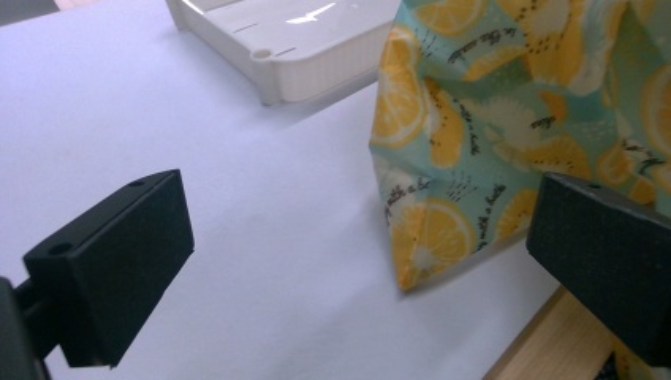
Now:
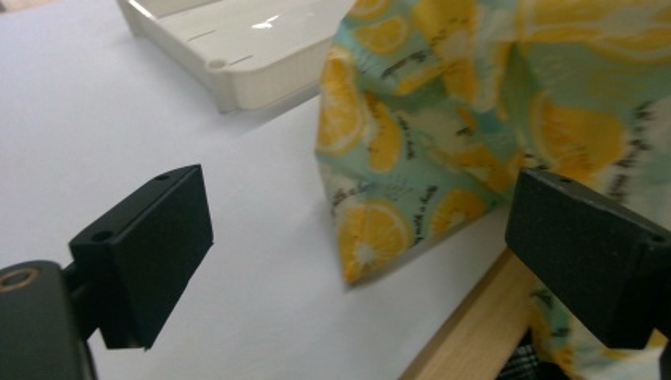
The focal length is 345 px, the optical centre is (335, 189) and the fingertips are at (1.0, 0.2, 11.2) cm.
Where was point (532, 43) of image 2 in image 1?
[654, 6]
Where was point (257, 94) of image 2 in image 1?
[302, 85]
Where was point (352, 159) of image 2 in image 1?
[412, 152]
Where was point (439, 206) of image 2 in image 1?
[506, 208]
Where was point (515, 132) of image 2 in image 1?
[616, 120]
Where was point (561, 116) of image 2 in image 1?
out of view
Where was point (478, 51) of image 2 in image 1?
[592, 16]
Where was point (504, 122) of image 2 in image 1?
[607, 108]
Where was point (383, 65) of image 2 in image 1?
[451, 47]
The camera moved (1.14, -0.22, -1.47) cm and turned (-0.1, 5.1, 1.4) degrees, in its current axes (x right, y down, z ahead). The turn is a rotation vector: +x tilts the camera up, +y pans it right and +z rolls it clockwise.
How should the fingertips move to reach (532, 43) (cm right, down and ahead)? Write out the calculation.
In image 1: (654, 6)
Lens distortion: small
Without the rotation = (654, 6) rotated by (0.1, -5.1, -1.4) degrees = (597, 12)
Parallax in x = 597 - 532 = 65 px
Pixels from centre = 597 - 335 = 262 px
Depth = (focal length * move right - pixels from centre * move ahead) / parallax = (345 * 1.14 - 262 * (-1.47)) / 65 = (393.3 - (-385.14)) / 65 = 778.44 / 65 = 12.0 cm
Right of the camera = (x - centre x) * depth / focal length = (532 - 335) * 12.0 / 345 = 6.9 cm
Down from the camera = (y - centre y) * depth / focal length = (43 - 189) * 12.0 / 345 = -5.1 cm
Offset = (right, down, depth) - fingertips = (6.9, -5.1, 12.0) - (1.0, 0.2, 11.2) = (5.9, -5.3, 0.8) cm
Would closing now pinch that exact spot? no
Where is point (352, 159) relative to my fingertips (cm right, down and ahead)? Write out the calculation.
In image 1: (412, 152)
Lens distortion: small
Without the rotation = (412, 152) rotated by (0.1, -5.1, -1.4) degrees = (379, 150)
Parallax in x = 379 - 352 = 27 px
Pixels from centre = 379 - 335 = 44 px
Depth = (focal length * move right - pixels from centre * move ahead) / parallax = (345 * 1.14 - 44 * (-1.47)) / 27 = (393.3 - (-64.68)) / 27 = 457.98 / 27 = 17.0 cm
Right of the camera = (x - centre x) * depth / focal length = (352 - 335) * 17.0 / 345 = 0.8 cm
Down from the camera = (y - centre y) * depth / focal length = (159 - 189) * 17.0 / 345 = -1.5 cm
Offset = (right, down, depth) - fingertips = (0.8, -1.5, 17.0) - (1.0, 0.2, 11.2) = (-0.2, -1.7, 5.8) cm
Would closing now pinch that exact spot? no
